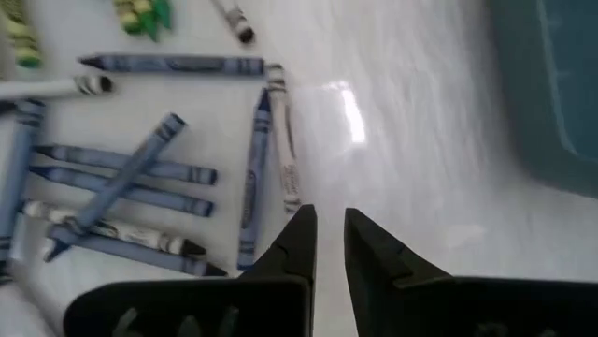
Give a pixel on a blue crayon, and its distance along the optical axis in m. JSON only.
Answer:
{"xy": [252, 178], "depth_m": 0.148}

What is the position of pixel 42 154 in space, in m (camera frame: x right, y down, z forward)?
(-0.130, -0.007, 0.150)

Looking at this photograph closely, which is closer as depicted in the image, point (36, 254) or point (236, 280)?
point (236, 280)

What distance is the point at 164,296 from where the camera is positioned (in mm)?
35

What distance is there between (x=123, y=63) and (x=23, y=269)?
0.368 feet

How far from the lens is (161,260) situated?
14.1 cm

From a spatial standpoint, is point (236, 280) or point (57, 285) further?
point (57, 285)

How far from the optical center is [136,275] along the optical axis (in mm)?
149

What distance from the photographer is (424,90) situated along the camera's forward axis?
159 mm

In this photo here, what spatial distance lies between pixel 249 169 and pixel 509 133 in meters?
0.138

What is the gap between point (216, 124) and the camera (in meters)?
0.153

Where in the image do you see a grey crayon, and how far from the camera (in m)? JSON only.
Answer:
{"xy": [283, 149], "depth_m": 0.152}

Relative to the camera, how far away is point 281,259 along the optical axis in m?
0.066

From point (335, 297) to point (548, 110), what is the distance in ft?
0.430

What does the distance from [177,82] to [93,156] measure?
2.13 inches

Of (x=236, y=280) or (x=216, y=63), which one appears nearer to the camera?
(x=236, y=280)

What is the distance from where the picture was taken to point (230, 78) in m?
0.156

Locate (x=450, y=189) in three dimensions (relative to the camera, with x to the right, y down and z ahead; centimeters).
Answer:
(7.6, 1.0, 15.4)

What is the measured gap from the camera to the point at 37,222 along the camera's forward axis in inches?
5.79
